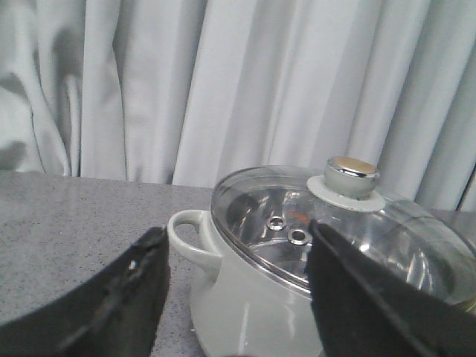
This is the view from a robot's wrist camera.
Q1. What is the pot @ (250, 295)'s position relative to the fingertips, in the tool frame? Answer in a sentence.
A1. That's 1.1 centimetres to the right, 11.1 centimetres down and 11.9 centimetres forward.

